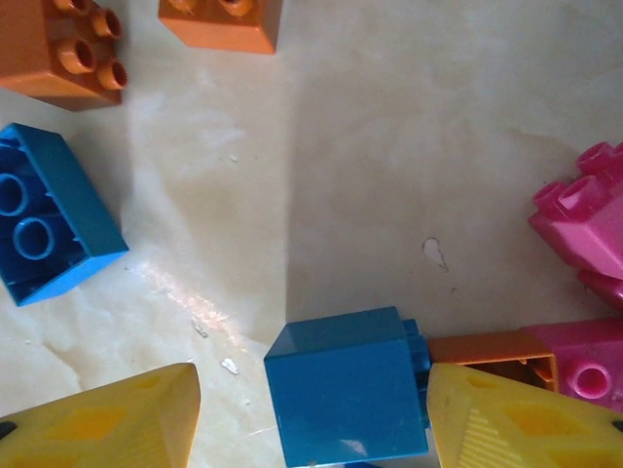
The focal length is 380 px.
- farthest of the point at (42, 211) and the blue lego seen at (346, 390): point at (42, 211)
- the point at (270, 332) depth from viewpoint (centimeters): 13.4
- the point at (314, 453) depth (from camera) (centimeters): 10.2
